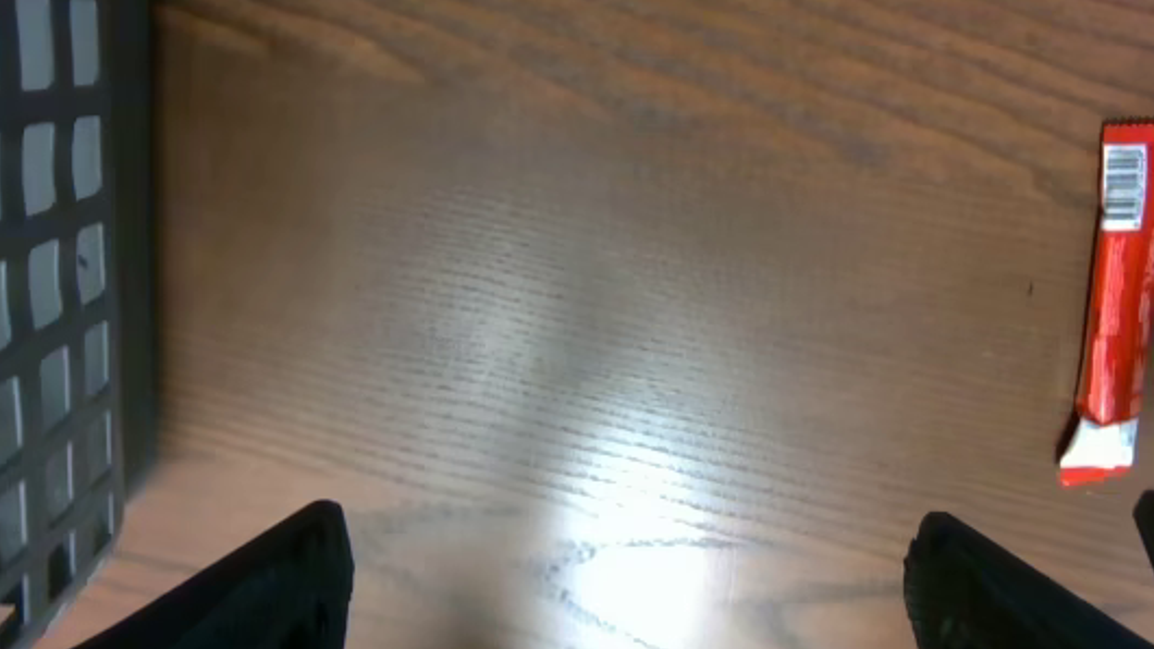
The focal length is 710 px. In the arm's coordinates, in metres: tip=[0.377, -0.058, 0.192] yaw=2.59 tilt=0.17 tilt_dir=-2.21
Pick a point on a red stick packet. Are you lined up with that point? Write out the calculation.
Red stick packet: at (1144, 142)
Spot straight below the gripper: (630, 241)
Gap right in the picture ≈ 0.199 m
Gap up in the picture ≈ 0.044 m
Picture right, in the arm's axes = (cos(yaw), sin(yaw)) = (cos(2.59), sin(2.59)) = (-0.852, 0.524)
Picture up, in the arm's axes = (-sin(yaw), cos(yaw)) = (-0.524, -0.852)
Move = gap right × picture right + gap up × picture up = 0.199 × (-0.852, 0.524) + 0.044 × (-0.524, -0.852) = (-0.193, 0.067) m
Target = tip + move = (0.377, -0.058) + (-0.193, 0.067) = (0.184, 0.009) m
Length of the move = √((-0.193)² + 0.067²) = 0.204 m
Lined up (within 0.02 m)? 0.204 ≥ 0.02, so no
